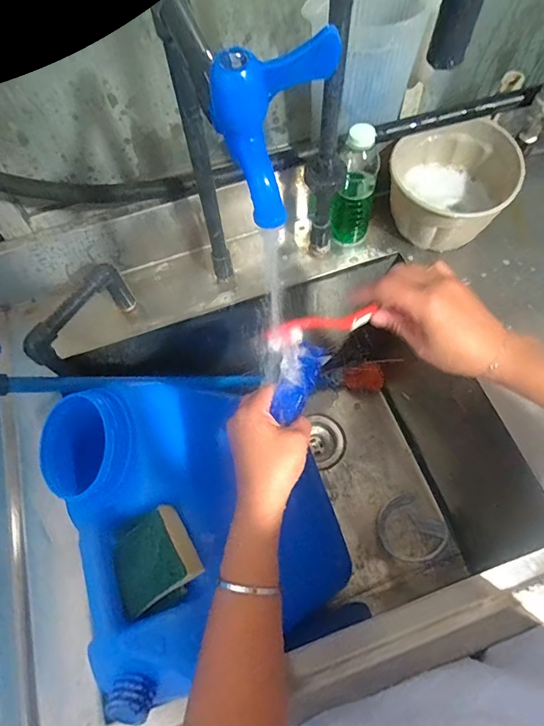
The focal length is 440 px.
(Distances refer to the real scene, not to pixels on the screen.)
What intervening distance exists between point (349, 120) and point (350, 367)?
1.603 ft

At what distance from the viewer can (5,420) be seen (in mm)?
564

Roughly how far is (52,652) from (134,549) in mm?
157

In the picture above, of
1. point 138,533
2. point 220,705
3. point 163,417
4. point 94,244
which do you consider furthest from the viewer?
point 94,244

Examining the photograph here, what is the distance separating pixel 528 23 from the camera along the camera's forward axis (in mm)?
647

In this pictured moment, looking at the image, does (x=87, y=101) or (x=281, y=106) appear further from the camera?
(x=281, y=106)

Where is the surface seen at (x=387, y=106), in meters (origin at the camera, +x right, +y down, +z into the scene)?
(0.165, -0.365, 0.621)

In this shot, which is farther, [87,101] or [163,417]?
[87,101]

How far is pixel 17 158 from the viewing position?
0.617m

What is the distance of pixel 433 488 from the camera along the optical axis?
835mm

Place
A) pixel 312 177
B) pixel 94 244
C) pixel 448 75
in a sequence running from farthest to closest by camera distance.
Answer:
pixel 448 75, pixel 94 244, pixel 312 177

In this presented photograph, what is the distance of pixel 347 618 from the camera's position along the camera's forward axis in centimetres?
66.9

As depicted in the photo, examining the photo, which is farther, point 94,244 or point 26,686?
point 94,244

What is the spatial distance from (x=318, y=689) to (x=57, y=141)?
0.755 m

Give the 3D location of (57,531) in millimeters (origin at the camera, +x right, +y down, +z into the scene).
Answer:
(-253, 198, 513)

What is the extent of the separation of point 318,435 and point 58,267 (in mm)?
595

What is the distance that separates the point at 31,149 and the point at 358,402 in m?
0.721

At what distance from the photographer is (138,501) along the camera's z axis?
1.456 ft

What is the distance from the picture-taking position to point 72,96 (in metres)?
0.575

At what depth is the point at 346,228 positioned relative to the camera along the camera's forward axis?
642 mm

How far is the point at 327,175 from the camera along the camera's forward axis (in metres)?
0.527

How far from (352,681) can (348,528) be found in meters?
0.380

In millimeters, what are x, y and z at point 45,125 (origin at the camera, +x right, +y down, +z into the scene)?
(-308, -323, 593)
